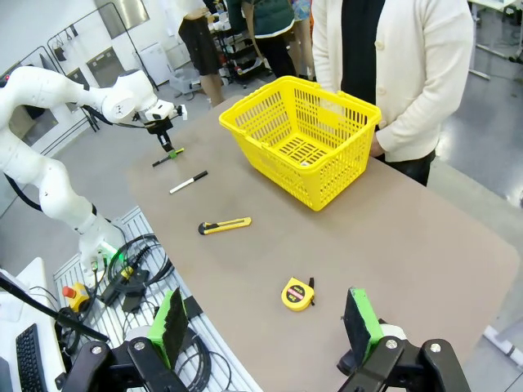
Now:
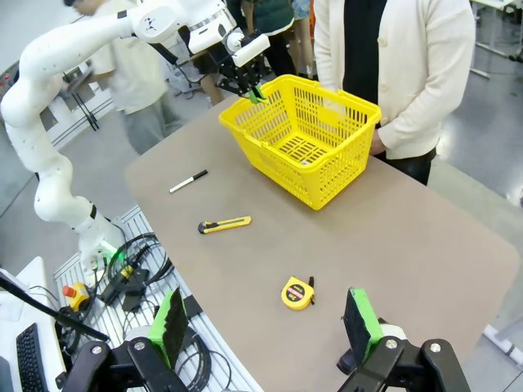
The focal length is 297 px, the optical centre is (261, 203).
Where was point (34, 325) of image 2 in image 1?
[34, 325]
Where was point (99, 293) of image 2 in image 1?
[99, 294]
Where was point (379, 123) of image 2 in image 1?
[378, 126]
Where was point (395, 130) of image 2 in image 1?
[393, 133]
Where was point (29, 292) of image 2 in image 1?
[29, 293]
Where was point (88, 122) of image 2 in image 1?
[89, 123]
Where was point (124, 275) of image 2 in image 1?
[124, 276]
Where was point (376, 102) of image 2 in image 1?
[375, 104]
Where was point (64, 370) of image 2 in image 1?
[63, 371]
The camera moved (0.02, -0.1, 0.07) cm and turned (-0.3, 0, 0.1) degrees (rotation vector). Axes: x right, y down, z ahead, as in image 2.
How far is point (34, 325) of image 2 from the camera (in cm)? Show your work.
In image 1: (34, 325)
Lens distortion: too large to triangulate
Depth ≈ 78.0 cm
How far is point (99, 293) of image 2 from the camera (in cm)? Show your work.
In image 1: (99, 294)
Lens distortion: too large to triangulate
Depth ≈ 87.9 cm
